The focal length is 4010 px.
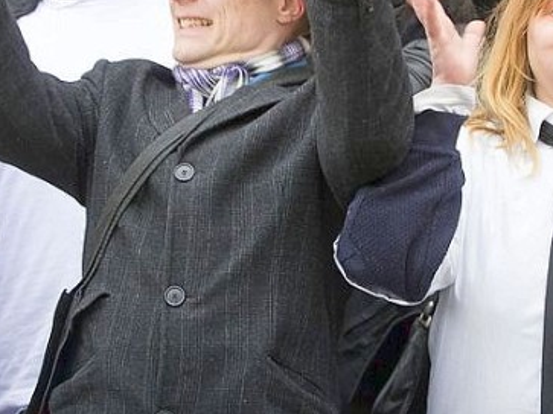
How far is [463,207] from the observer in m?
6.80

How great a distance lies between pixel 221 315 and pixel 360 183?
31cm

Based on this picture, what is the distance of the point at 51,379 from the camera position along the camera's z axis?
6.70 metres

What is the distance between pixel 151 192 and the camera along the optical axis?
21.8ft

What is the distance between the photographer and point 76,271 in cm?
775

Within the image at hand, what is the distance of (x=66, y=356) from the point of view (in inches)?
264

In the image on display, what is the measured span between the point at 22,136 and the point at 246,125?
0.37 m

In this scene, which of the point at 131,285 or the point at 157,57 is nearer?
the point at 131,285

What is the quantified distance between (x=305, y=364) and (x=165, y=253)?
29 cm

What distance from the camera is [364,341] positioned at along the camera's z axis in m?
7.36

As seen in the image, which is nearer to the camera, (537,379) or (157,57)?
(537,379)

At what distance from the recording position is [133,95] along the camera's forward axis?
6925 millimetres

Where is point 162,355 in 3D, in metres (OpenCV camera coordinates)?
(-0.18, 0.24, 6.50)

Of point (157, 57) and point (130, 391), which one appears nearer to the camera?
point (130, 391)

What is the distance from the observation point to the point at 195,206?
658 centimetres

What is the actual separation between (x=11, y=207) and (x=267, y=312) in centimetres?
139

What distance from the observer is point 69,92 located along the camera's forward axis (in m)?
6.87

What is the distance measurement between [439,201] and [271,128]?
0.30 meters

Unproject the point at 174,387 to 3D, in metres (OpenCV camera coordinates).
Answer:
(-0.16, 0.29, 6.49)

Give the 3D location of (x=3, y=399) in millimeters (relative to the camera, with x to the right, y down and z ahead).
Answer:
(-527, 372, 7774)

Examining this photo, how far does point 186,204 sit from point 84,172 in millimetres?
396
